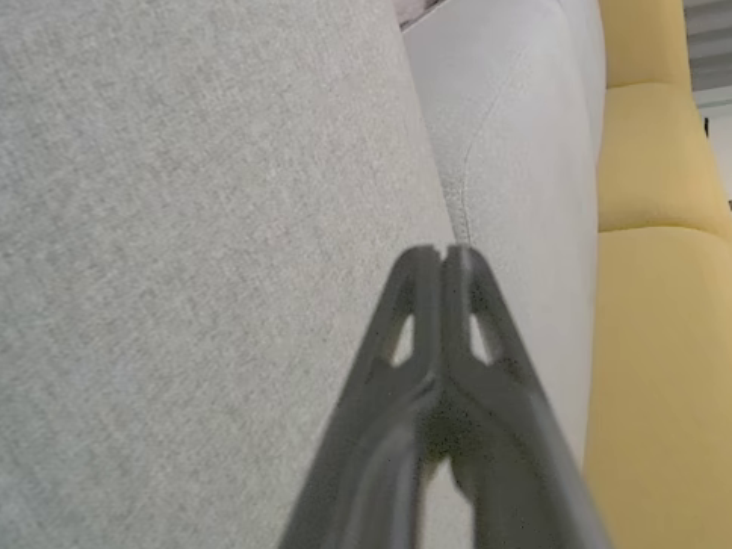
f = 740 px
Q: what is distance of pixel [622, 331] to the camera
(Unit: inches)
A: 52.4 inches
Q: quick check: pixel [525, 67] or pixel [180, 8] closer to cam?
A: pixel [180, 8]
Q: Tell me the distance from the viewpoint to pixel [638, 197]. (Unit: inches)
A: 69.6 inches
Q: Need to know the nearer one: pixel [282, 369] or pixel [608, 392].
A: pixel [282, 369]
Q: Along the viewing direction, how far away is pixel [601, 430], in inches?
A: 43.8 inches
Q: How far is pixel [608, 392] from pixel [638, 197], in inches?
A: 29.6 inches
